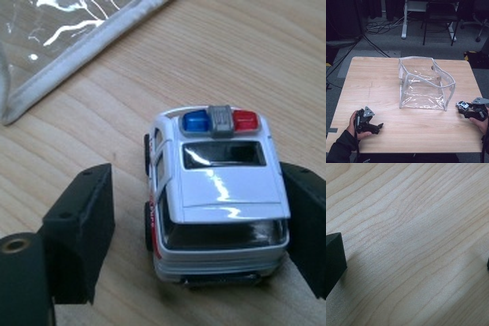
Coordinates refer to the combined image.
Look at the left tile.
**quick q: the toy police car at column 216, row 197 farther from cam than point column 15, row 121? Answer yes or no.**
no

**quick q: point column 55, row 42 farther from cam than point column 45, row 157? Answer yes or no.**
yes

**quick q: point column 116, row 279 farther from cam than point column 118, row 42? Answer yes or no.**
no

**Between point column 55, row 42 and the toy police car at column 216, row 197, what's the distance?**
13.7 cm

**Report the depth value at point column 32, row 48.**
15.8 cm

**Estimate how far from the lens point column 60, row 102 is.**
13.8 cm

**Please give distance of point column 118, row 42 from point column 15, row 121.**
6.8 cm

